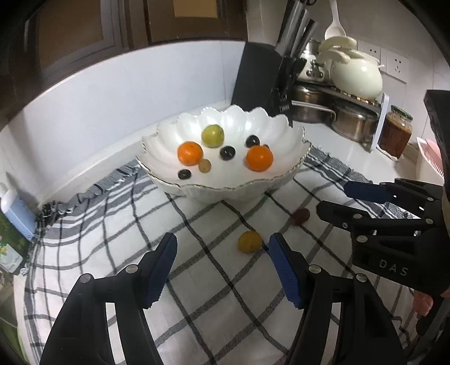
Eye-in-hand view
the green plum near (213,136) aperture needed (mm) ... 46
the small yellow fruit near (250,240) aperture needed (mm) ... 28
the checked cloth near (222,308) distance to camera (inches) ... 5.8
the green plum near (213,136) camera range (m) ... 0.330
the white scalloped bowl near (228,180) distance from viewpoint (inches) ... 11.0
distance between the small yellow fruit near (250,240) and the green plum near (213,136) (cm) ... 22.3
